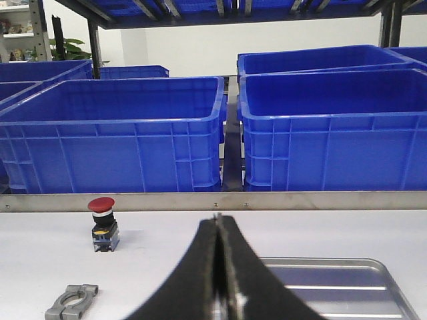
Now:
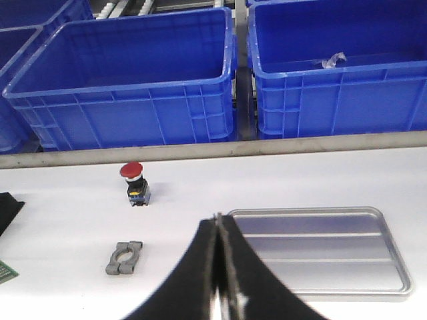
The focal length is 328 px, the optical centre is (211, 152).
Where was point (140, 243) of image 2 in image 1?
[95, 287]
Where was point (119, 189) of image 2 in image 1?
[85, 234]
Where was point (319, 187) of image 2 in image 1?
[312, 240]
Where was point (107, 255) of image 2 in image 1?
[51, 299]
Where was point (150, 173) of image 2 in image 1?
[123, 221]
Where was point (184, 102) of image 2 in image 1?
[169, 141]
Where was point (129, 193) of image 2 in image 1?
[94, 233]
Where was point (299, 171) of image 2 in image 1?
[289, 225]
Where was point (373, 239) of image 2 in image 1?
[378, 293]
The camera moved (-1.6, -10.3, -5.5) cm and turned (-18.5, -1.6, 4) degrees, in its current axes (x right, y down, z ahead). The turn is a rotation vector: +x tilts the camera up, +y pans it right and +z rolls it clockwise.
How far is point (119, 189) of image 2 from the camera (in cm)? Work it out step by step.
Match in image 1: (85, 234)
Lens distortion: small
Corrected for the turn = (85, 234) rotated by (18.5, 1.6, -4) degrees = (101, 134)
Parallax in y = 134 - 189 = -55 px
Pixels from centre = 134 - 152 = -18 px
Depth = (focal length * move down - pixels from centre * move ahead) / parallax = (328 * (-10.3) - (-18) * (-5.5)) / (-55) = (-3378.4 - 99) / (-55) = -3477.4 / (-55) = 63.2 cm
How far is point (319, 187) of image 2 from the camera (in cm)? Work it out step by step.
Match in image 1: (312, 240)
Lens distortion: small
Corrected for the turn = (312, 240) rotated by (18.5, 1.6, -4) degrees = (321, 125)
Parallax in y = 125 - 187 = -62 px
Pixels from centre = 125 - 152 = -27 px
Depth = (focal length * move down - pixels from centre * move ahead) / parallax = (328 * (-10.3) - (-27) * (-5.5)) / (-62) = (-3378.4 - 148.5) / (-62) = -3526.9 / (-62) = 56.9 cm
